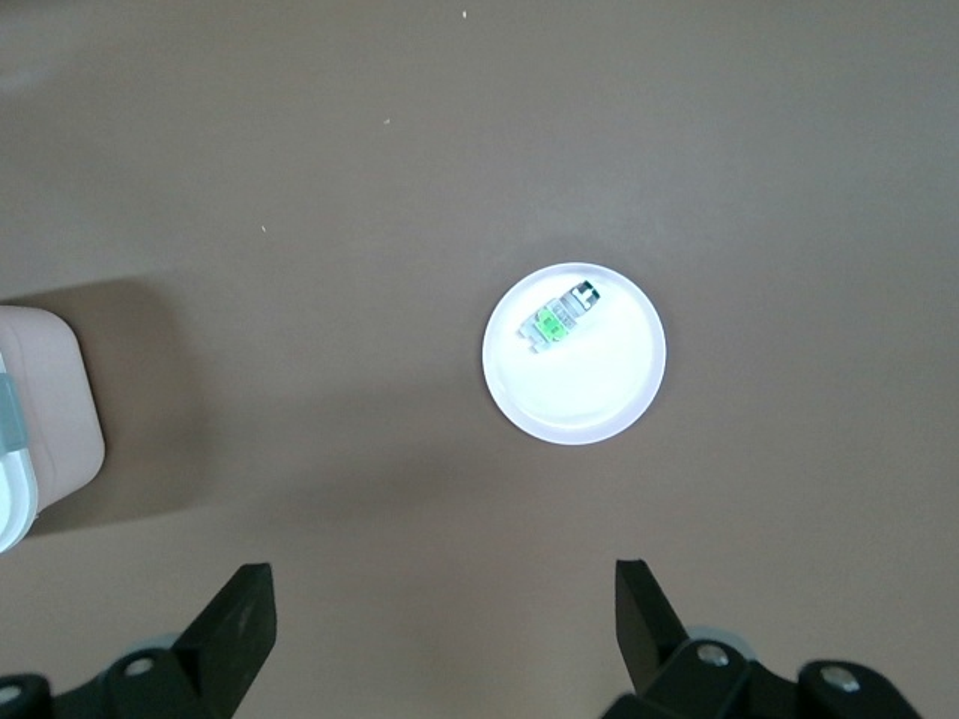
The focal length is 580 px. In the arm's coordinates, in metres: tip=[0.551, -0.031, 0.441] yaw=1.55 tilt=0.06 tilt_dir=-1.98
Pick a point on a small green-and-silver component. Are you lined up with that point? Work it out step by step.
Small green-and-silver component: at (550, 322)
Where the gripper would land: (490, 380)
Offset right in the image: about 0.060 m
Offset up in the image: about 0.058 m
Image right, in the arm's axes = (cos(yaw), sin(yaw)) = (cos(1.55), sin(1.55)) = (0.021, 1.000)
Image up, in the arm's axes = (-sin(yaw), cos(yaw)) = (-1.000, 0.021)
Move = offset right * image right + offset up * image up = 0.060 * (0.021, 1.000) + 0.058 * (-1.000, 0.021) = (-0.057, 0.061) m
Goal = tip + move = (0.551, -0.031) + (-0.057, 0.061) = (0.494, 0.030) m
Distance to move = sqrt((-0.057)^2 + 0.061^2) = 0.083 m
Lined up (within 0.02 m)? 0.083 >= 0.02, so no
